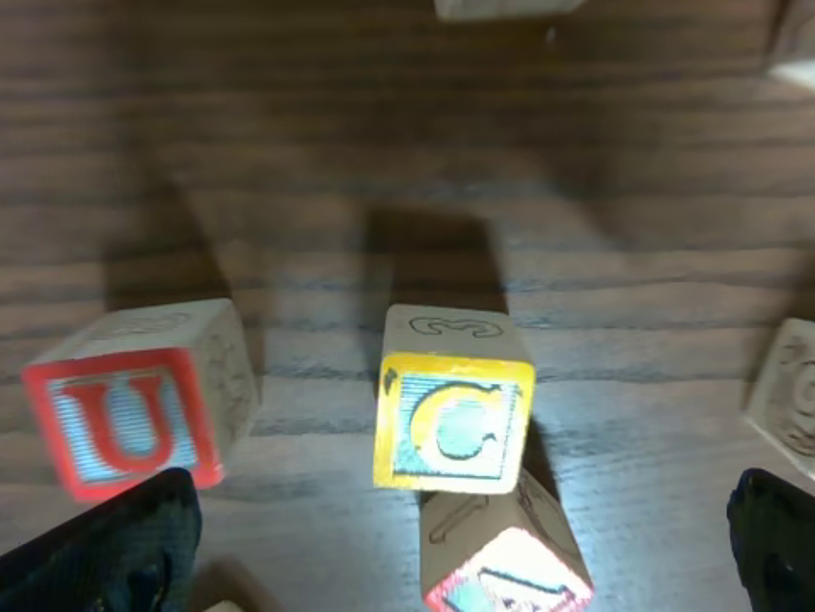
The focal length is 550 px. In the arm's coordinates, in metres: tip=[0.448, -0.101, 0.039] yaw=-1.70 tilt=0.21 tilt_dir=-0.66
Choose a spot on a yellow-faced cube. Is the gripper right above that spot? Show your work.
Yellow-faced cube: pixel (457, 371)
Where the gripper would land: (446, 453)
Error right in the image ≈ 0.002 m
Error up in the image ≈ 0.017 m
Image right, in the arm's axes = (cos(yaw), sin(yaw)) = (cos(-1.70), sin(-1.70)) = (-0.129, -0.992)
Image up, in the arm's axes = (-sin(yaw), cos(yaw)) = (0.992, -0.129)
Move = error right × image right + error up × image up = 0.002 × (-0.129, -0.992) + 0.017 × (0.992, -0.129) = (0.017, -0.004) m
Target = tip + move = (0.448, -0.101) + (0.017, -0.004) = (0.465, -0.105) m
Distance to move = √(0.017² + (-0.004)²) = 0.017 m
Lined up (within 0.02 m)? 0.017 < 0.02, so yes
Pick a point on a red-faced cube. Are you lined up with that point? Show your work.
Red-faced cube: pixel (143, 393)
Where the gripper would land: (446, 453)
Error right in the image ≈ -0.056 m
Error up in the image ≈ 0.014 m
Image right, in the arm's axes = (cos(yaw), sin(yaw)) = (cos(-1.70), sin(-1.70)) = (-0.129, -0.992)
Image up, in the arm's axes = (-sin(yaw), cos(yaw)) = (0.992, -0.129)
Move = error right × image right + error up × image up = -0.056 × (-0.129, -0.992) + 0.014 × (0.992, -0.129) = (0.021, 0.054) m
Target = tip + move = (0.448, -0.101) + (0.021, 0.054) = (0.469, -0.047) m
Distance to move = √(0.021² + 0.054²) = 0.058 m
Lined up (within 0.02 m)? 0.058 ≥ 0.02, so no
